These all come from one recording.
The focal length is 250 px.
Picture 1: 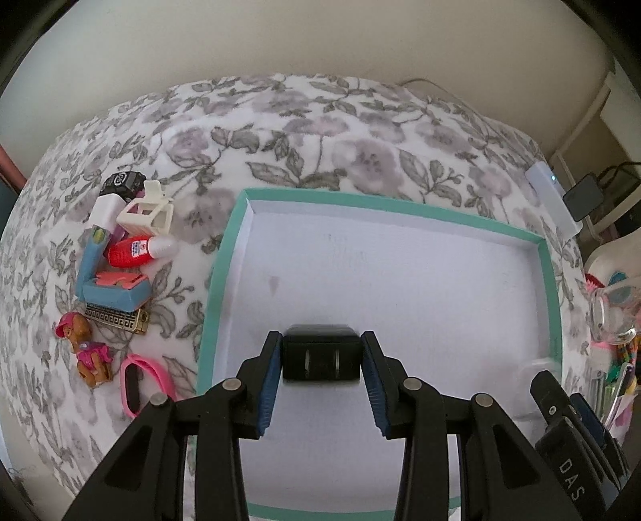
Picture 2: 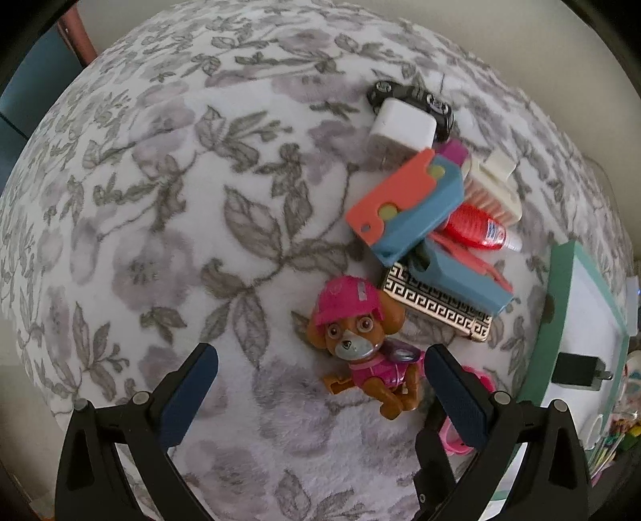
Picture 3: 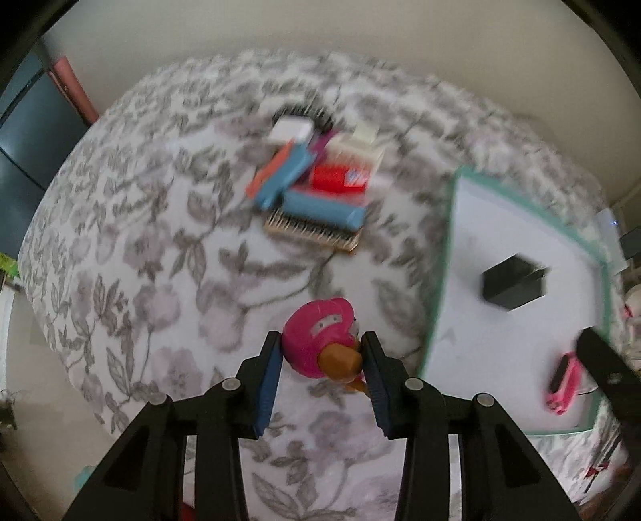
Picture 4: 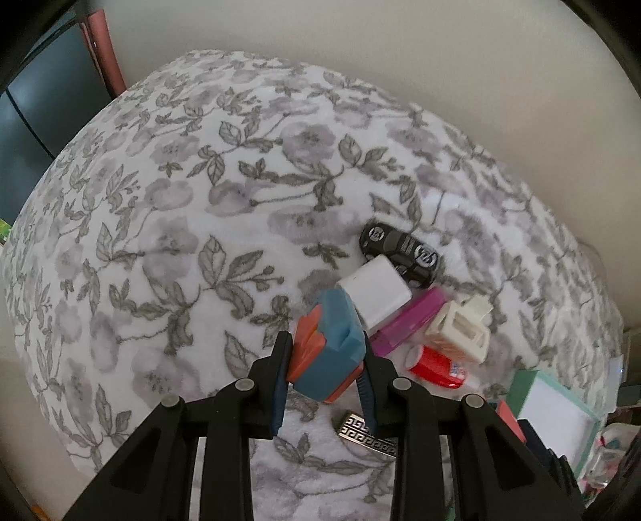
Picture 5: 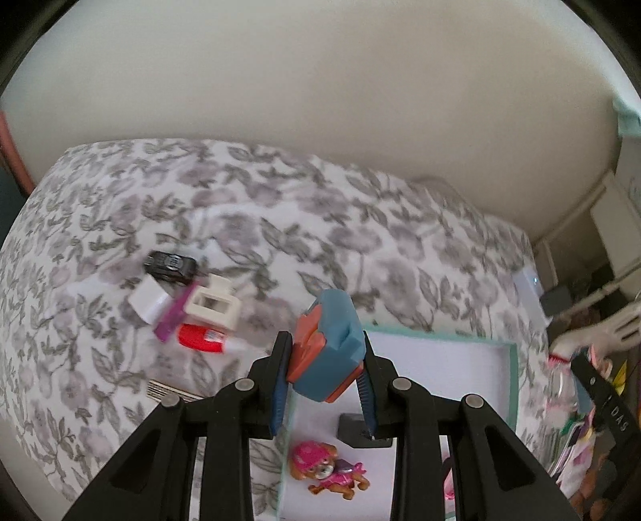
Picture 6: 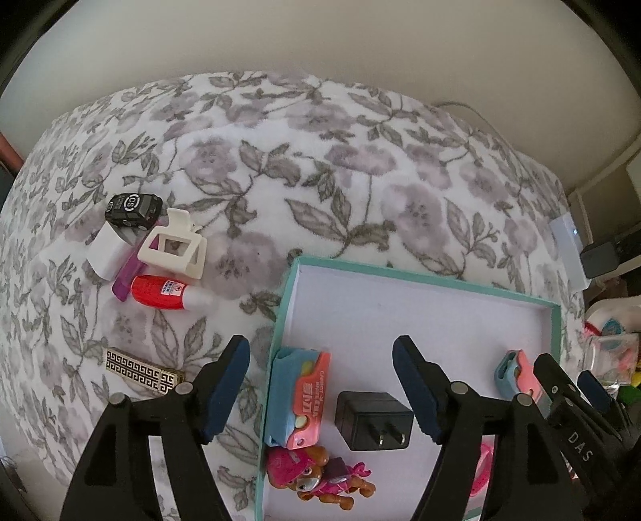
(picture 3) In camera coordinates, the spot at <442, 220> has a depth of 215 mm.
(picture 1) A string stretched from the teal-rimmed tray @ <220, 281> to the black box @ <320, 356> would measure 86 mm.
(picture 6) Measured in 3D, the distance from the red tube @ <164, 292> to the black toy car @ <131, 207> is 91 mm.
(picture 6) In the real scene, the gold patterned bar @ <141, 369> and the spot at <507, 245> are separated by 377 mm, point to point.
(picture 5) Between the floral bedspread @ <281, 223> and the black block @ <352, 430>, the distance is 252 mm.
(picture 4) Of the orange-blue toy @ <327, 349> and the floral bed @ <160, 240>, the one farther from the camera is the floral bed.
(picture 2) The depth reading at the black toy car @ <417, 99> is 137 mm.
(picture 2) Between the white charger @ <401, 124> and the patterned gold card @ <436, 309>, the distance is 118 mm.
